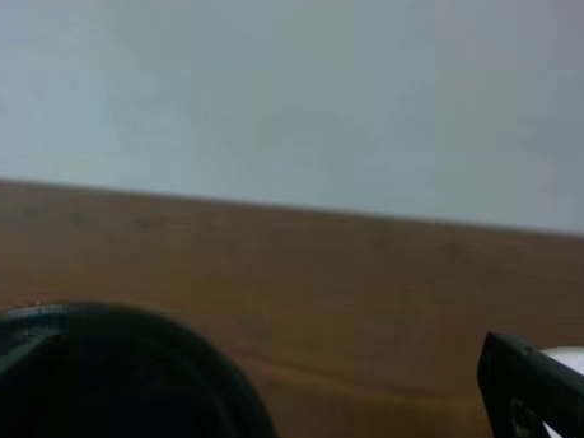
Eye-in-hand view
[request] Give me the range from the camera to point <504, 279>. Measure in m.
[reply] 0.474m
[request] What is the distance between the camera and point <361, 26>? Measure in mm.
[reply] 504mm
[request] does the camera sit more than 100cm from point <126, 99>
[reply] no
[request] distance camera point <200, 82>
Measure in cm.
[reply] 57.2cm
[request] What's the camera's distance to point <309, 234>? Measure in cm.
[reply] 56.0cm
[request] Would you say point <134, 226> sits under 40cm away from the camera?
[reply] no
